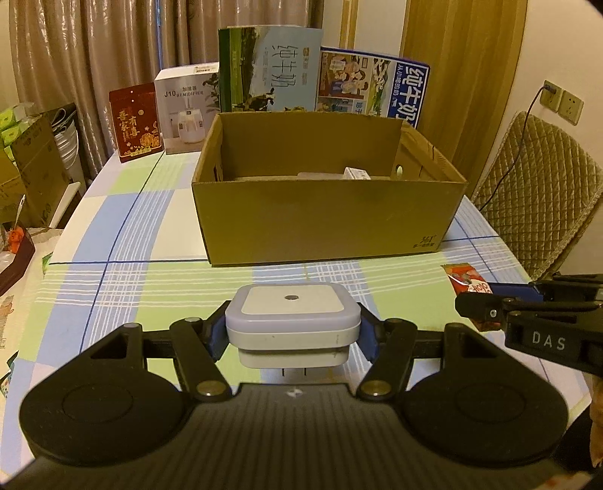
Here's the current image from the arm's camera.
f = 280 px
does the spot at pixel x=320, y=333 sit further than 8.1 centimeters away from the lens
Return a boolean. true
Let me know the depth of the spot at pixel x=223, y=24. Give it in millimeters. That's 1040 millimeters.
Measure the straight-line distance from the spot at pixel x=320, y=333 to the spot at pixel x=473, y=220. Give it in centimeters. That's roughly 48.4 centimeters.
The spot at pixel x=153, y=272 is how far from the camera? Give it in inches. Depth: 13.3 inches.
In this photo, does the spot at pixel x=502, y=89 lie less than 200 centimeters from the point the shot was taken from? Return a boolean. true
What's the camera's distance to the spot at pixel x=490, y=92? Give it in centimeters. Close to 67.9 centimeters.
